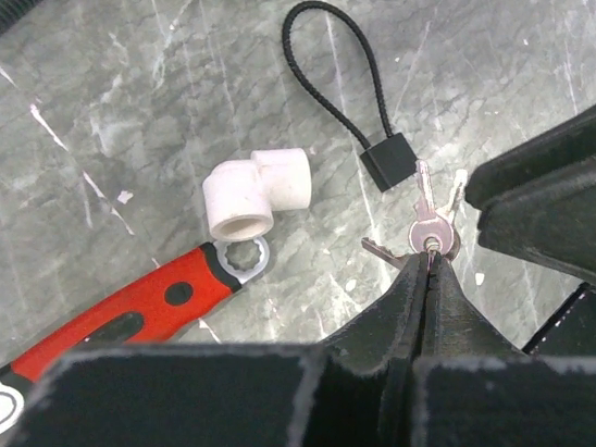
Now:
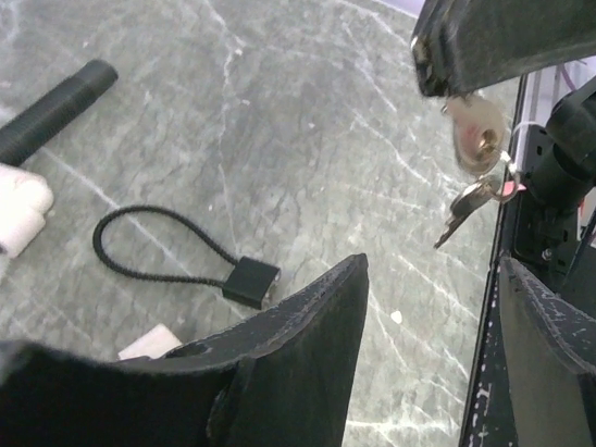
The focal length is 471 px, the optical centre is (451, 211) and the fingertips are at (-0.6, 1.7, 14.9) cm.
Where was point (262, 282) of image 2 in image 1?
[401, 171]
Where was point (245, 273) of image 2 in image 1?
[392, 150]
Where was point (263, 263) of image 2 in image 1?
[409, 149]
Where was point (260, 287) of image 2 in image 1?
[396, 175]
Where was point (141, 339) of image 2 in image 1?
[281, 152]
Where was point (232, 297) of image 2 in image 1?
[367, 163]
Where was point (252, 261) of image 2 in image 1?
[404, 142]
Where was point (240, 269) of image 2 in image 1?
[391, 143]
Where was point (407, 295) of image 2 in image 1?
[499, 265]
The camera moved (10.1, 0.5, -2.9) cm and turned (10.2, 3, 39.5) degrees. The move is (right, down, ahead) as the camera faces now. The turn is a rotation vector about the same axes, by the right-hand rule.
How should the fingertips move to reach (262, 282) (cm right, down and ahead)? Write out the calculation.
Match in image 1: (401, 171)
Lens distortion: small
Corrected for the turn = (401, 171) rotated by (-10.2, -3, -39.5) degrees = (391, 299)
Shift in x = 391 - 262 = 129 px
Pixels from centre = 391 - 451 = -60 px
Depth = (focal length * move right - pixels from centre * move ahead) / shift = (471 * 10.1 - (-60) * (-2.9)) / 129 = (4757.1 - 174) / 129 = 4583.1 / 129 = 35.5 cm
Right of the camera = (x - centre x) * depth / focal length = (262 - 451) * 35.5 / 471 = -14.2 cm
Down from the camera = (y - centre y) * depth / focal length = (282 - 211) * 35.5 / 471 = 5.4 cm
Offset = (right, down, depth) - fingertips = (-14.2, 5.4, 35.5) - (-0.6, 1.7, 14.9) = (-13.6, 3.7, 20.6) cm
Between the fingers? no
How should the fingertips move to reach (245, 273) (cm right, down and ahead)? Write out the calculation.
Match in image 1: (392, 150)
Lens distortion: small
Corrected for the turn = (392, 150) rotated by (-10.2, -3, -39.5) degrees = (371, 288)
Shift in x = 371 - 245 = 126 px
Pixels from centre = 371 - 451 = -80 px
Depth = (focal length * move right - pixels from centre * move ahead) / shift = (471 * 10.1 - (-80) * (-2.9)) / 126 = (4757.1 - 232) / 126 = 4525.1 / 126 = 35.9 cm
Right of the camera ≈ -15.9 cm
Down from the camera ≈ 4.8 cm
Offset = (right, down, depth) - fingertips = (-15.9, 4.8, 35.9) - (-0.6, 1.7, 14.9) = (-15.3, 3.1, 21.0) cm
Between the fingers? no
